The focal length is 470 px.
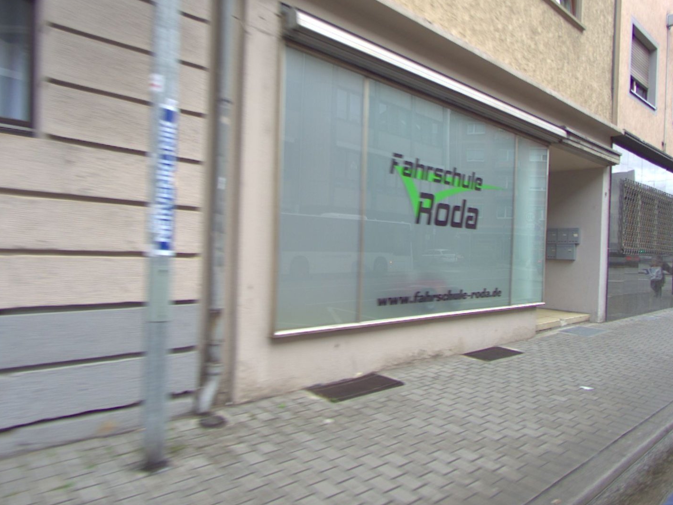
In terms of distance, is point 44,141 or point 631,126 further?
point 631,126

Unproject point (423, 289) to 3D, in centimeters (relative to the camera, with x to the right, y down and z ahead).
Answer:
(105, 44, 580)

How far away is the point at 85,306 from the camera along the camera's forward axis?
3.21 metres

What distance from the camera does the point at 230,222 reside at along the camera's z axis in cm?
409

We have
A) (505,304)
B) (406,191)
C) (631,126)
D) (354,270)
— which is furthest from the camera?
(631,126)

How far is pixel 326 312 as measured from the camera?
211 inches

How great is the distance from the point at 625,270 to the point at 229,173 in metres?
9.74

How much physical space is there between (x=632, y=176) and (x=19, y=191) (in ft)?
37.2

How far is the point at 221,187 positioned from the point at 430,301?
3.13m

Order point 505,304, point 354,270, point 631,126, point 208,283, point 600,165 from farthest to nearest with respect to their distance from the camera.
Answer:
point 631,126
point 600,165
point 505,304
point 354,270
point 208,283

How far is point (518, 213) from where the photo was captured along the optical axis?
7478 millimetres

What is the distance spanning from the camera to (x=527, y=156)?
766 centimetres

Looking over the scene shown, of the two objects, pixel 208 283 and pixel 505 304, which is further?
pixel 505 304

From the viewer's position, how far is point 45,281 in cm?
299

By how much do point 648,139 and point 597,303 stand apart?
4101 millimetres

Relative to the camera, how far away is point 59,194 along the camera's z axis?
10.1 ft

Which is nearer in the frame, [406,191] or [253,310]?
[253,310]

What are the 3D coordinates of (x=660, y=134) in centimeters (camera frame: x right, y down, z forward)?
(788, -276, 1187)

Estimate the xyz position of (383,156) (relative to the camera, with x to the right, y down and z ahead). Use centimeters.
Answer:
(55, -108, 558)

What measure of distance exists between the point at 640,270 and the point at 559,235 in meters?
2.50

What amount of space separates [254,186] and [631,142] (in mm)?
9815

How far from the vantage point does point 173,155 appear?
2.99 metres

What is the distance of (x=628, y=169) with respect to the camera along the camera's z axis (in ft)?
34.4
